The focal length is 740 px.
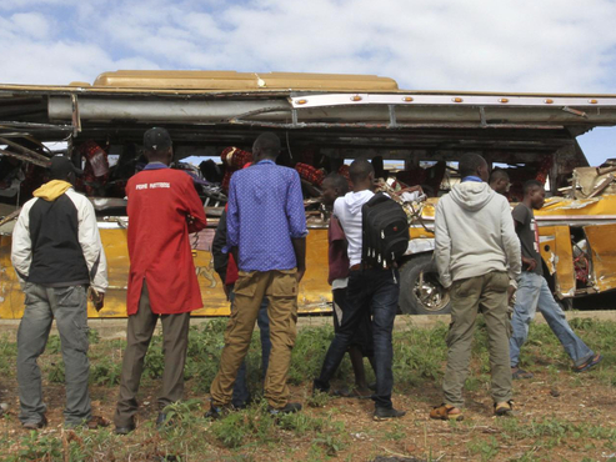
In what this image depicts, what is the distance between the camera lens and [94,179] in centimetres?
871

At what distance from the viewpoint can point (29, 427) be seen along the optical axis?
14.9 feet

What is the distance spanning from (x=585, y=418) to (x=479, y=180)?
1.68 m

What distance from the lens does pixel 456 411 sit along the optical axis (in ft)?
15.5

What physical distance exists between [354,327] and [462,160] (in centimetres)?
137

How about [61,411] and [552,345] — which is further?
[552,345]

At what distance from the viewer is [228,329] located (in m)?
4.62

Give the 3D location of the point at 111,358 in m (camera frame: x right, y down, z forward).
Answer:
(-1.68, 1.10, 6.34)

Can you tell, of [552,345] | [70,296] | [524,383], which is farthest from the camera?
[552,345]

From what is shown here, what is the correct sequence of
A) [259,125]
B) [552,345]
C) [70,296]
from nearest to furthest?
1. [70,296]
2. [552,345]
3. [259,125]

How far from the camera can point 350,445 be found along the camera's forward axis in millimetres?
4189

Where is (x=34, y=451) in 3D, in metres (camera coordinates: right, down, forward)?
(-1.37, 1.10, 3.71)

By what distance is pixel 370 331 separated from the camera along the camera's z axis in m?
5.44

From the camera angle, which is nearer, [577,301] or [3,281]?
[3,281]

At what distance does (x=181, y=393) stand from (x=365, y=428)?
115 cm

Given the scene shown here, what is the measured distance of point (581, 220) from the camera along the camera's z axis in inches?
345

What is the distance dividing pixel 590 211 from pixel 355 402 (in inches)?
191

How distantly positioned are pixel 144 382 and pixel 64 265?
5.15 ft

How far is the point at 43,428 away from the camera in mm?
4566

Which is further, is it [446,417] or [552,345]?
[552,345]

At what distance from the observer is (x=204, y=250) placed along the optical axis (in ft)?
26.8

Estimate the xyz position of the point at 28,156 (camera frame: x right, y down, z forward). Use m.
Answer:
(-3.03, -0.81, 8.05)

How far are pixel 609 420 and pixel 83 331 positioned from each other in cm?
337
